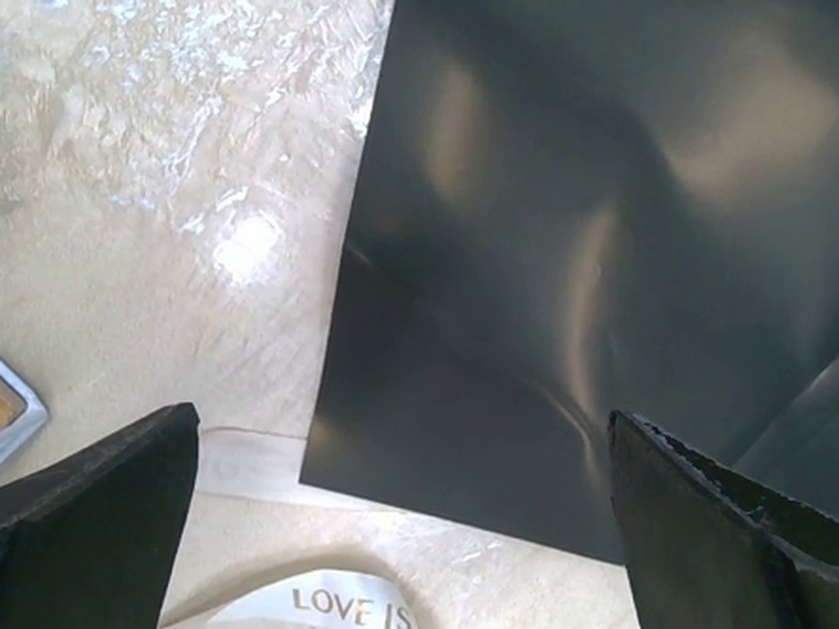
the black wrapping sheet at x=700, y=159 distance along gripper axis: 5.6 inches
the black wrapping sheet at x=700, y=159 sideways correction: 4.2 inches to the right
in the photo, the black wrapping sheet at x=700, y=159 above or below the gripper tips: above
